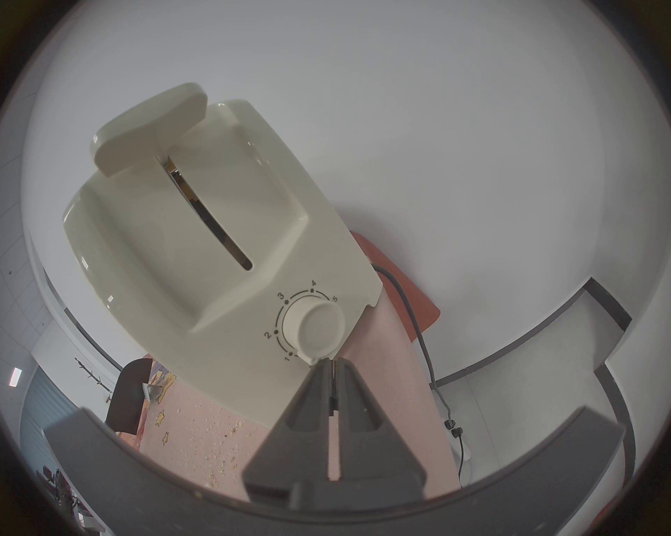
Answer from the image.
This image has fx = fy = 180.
camera-to-surface at column 480, row 134 distance ... 0.19 m
the dial located at column 319, row 330–the surface at column 391, row 271 distance ... 0.24 m
camera-nearest of the dial located at column 319, row 330 and the surface at column 336, row 252 ... The dial located at column 319, row 330
how much farther the surface at column 273, row 153 is than the surface at column 196, row 149 ... 0.02 m
the surface at column 391, row 271 observed depth ... 0.29 m
the surface at column 253, row 311 depth estimate ... 0.08 m
the surface at column 273, row 153 distance from the surface at column 480, row 134 ... 0.31 m
